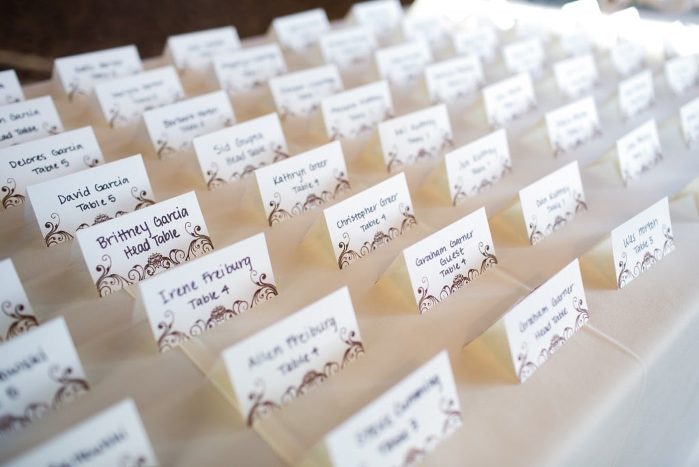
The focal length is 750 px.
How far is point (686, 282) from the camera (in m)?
0.538
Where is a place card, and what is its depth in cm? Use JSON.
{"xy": [206, 290], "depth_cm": 45.5}
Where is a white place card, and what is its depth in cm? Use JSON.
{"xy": [293, 355], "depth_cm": 42.3}
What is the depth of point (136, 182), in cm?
53.1
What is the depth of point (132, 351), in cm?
44.5
